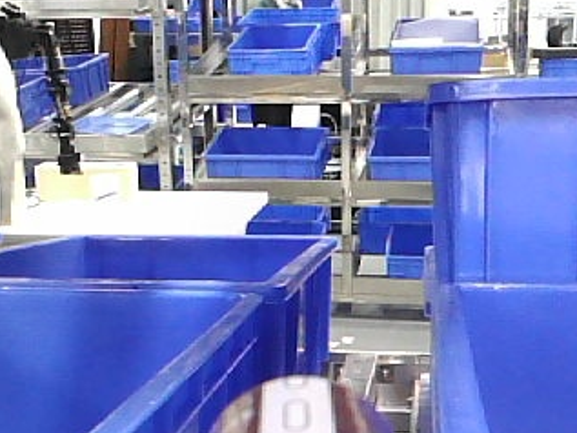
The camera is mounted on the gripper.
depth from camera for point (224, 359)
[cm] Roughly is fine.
49
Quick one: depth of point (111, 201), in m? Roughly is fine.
2.13
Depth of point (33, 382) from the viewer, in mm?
659
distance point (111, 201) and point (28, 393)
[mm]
1500
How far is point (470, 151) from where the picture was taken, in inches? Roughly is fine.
24
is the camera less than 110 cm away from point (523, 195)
Yes
